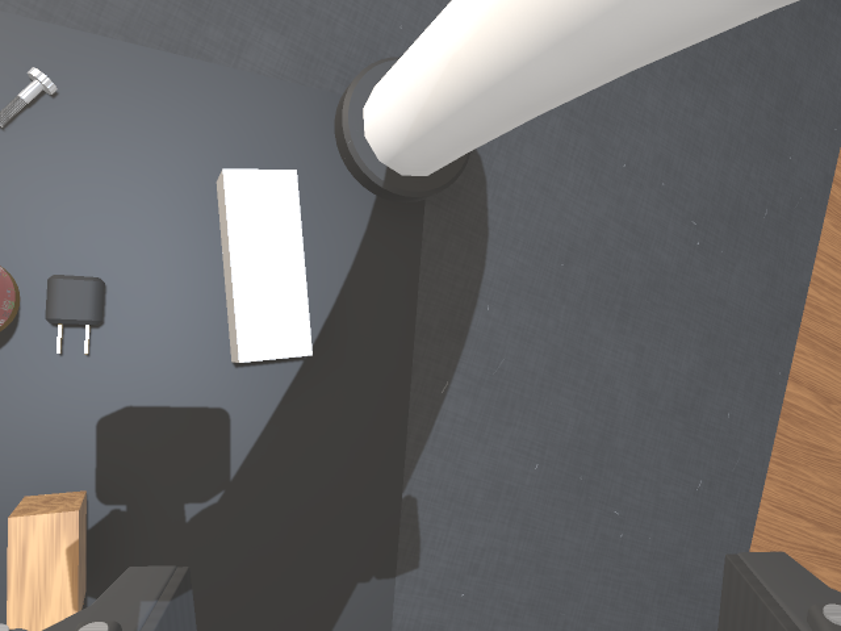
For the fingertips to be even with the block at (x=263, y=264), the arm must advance 25 centimeters.
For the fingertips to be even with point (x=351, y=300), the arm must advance 29 centimeters.
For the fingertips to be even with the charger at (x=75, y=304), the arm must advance 22 centimeters.
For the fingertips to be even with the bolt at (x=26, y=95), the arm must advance 25 centimeters.
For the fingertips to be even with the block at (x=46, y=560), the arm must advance 16 centimeters.
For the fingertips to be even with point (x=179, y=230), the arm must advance 27 centimeters.
